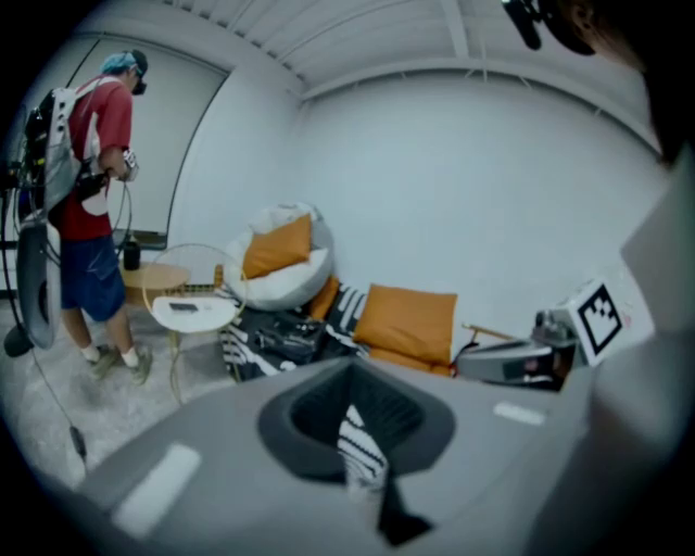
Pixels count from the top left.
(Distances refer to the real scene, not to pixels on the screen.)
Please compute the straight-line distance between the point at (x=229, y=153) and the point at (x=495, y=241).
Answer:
Approx. 240 cm
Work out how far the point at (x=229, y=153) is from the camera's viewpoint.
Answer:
Approx. 123 cm
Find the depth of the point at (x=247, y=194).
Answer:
Approx. 154 cm
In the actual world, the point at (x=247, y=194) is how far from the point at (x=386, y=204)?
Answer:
Approx. 153 cm
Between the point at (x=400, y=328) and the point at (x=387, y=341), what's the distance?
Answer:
Approx. 9 cm
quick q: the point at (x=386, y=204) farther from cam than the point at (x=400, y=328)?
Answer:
Yep
